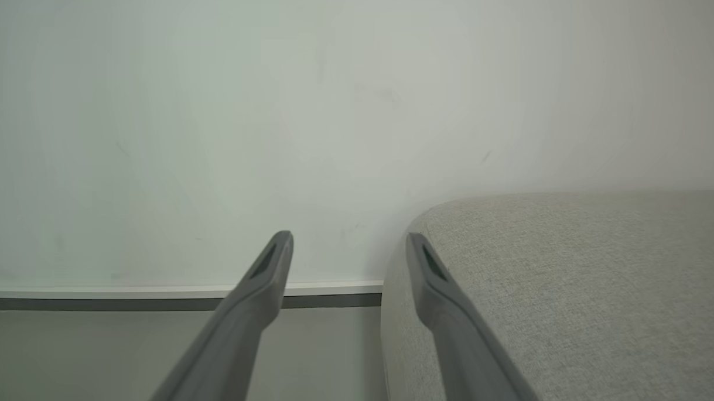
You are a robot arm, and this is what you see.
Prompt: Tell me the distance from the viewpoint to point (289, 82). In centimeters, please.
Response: approximately 40.7 centimeters

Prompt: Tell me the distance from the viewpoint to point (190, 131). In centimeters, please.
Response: approximately 43.1 centimeters

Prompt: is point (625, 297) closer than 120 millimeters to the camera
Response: no

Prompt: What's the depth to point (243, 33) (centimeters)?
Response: approximately 37.9 centimeters

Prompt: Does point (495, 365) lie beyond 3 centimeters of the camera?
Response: yes

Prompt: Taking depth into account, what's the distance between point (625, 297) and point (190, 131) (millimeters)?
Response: approximately 529 millimeters

